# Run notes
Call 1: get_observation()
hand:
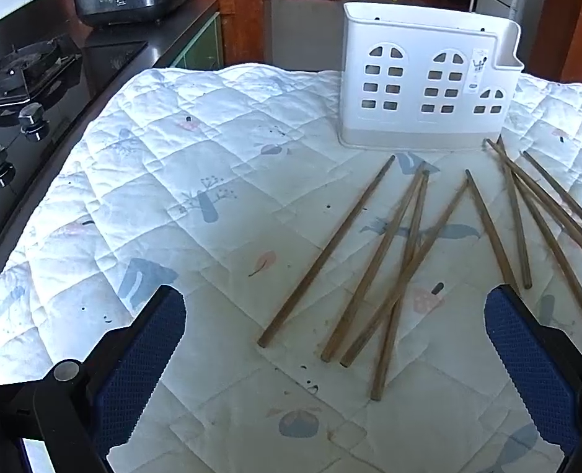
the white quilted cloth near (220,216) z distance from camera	0.34 m
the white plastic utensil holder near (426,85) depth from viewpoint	0.34 m
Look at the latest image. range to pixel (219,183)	0.36 m
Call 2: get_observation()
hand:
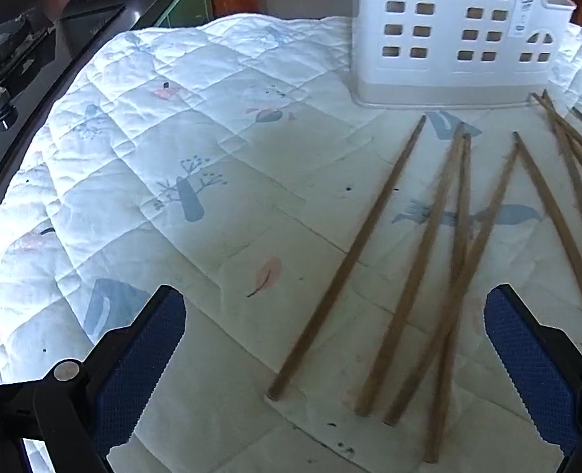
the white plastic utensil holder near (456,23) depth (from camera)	0.23 m
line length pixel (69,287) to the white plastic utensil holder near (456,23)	0.33 m
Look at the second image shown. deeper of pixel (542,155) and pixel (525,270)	Pixel (542,155)
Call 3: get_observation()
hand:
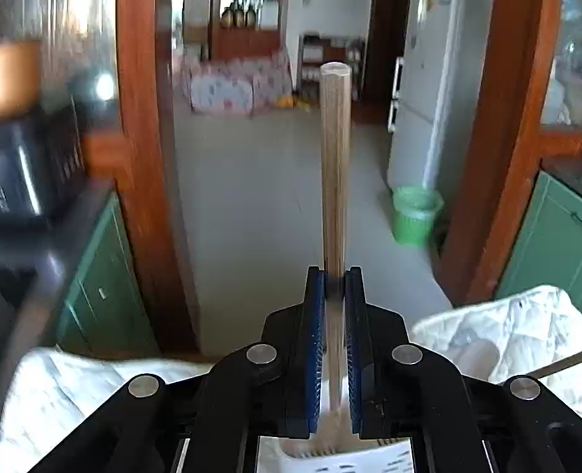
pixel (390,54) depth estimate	3.65 m
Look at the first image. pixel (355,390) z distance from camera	0.23 m
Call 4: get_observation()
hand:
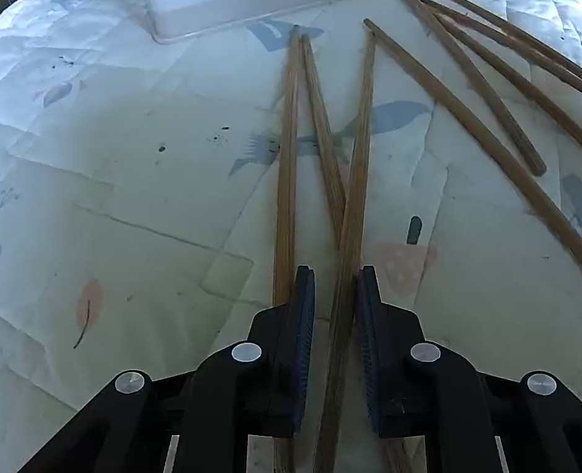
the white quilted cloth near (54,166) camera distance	0.17 m
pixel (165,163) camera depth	0.17 m
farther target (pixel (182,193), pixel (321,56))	Pixel (321,56)
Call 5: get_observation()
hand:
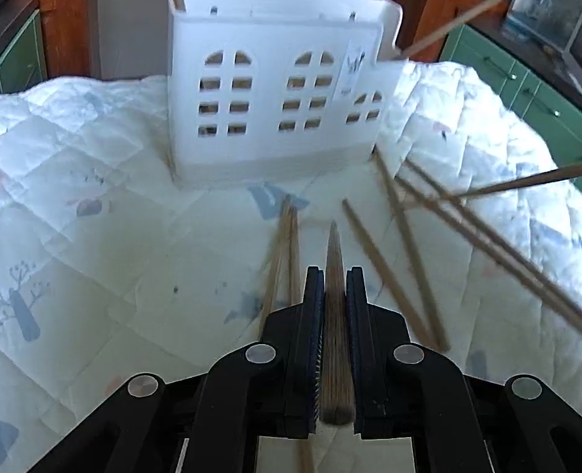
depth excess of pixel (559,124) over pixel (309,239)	0.57 m
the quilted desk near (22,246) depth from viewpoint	0.23 m
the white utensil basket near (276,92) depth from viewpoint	0.26 m
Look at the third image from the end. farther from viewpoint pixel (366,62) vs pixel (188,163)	Pixel (366,62)
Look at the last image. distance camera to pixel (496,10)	1.15 m
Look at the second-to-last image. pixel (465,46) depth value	0.22 m
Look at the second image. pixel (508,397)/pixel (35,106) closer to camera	Pixel (508,397)
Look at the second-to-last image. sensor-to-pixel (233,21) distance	0.22 m
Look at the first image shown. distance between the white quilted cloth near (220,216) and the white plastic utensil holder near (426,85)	0.23 m
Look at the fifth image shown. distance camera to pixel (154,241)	0.26 m
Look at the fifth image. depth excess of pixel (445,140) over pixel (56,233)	0.16 m
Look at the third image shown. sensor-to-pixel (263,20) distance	4.12 m
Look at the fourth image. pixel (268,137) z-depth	0.18 m
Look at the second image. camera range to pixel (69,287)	0.22 m
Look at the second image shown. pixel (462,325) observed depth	0.19 m
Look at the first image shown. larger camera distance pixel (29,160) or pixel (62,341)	Pixel (29,160)
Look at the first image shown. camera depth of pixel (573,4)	0.88 m
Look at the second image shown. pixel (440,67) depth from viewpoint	0.27 m
